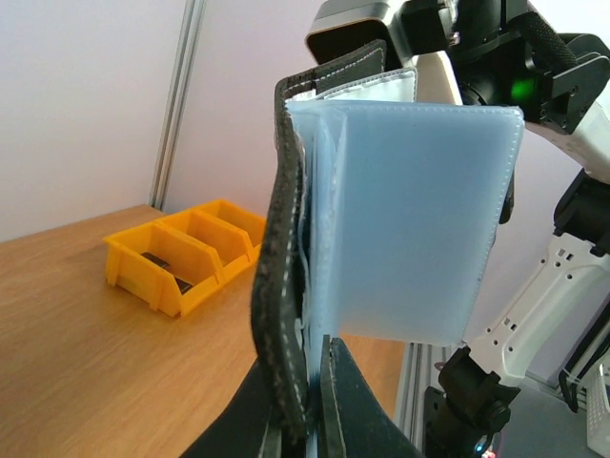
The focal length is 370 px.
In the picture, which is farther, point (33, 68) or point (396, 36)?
point (33, 68)

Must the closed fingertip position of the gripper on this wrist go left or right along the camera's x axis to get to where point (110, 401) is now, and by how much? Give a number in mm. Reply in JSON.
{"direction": "left", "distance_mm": 227}

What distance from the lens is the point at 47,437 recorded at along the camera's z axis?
38.0 centimetres

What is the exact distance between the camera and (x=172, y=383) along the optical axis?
48.5 centimetres

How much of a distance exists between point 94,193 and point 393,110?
83.2 cm

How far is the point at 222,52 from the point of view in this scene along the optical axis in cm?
82.0

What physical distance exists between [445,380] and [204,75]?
772 millimetres

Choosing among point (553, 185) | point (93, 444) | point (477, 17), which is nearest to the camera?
point (477, 17)

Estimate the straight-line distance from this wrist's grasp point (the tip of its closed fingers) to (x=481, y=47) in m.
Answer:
0.223

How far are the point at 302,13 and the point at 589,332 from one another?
2.747ft

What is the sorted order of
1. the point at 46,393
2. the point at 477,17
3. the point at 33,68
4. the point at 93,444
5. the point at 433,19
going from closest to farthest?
the point at 433,19 < the point at 477,17 < the point at 93,444 < the point at 46,393 < the point at 33,68

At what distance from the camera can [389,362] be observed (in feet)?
2.208

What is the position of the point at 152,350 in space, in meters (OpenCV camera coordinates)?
(-0.211, 0.176, 0.524)

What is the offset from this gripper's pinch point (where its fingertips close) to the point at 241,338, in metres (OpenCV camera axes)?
(-0.099, 0.148, 0.509)

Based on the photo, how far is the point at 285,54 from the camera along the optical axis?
0.780m

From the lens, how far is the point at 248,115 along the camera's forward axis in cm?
84.3

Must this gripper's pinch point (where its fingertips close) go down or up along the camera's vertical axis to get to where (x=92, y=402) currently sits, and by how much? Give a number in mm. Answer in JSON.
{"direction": "down", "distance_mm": 169}

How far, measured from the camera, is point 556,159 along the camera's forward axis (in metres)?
0.668

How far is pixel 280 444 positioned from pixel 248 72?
0.849 metres

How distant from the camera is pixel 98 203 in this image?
0.803 meters

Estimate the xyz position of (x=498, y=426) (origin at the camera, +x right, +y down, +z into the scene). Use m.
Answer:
(0.254, 0.259, 0.479)

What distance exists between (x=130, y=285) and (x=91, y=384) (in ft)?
0.615

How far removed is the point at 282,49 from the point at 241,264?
456 millimetres

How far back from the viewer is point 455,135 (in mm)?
88

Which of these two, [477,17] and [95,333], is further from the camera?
[95,333]

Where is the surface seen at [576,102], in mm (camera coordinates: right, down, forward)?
(184, -83, 248)

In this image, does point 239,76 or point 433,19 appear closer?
point 433,19
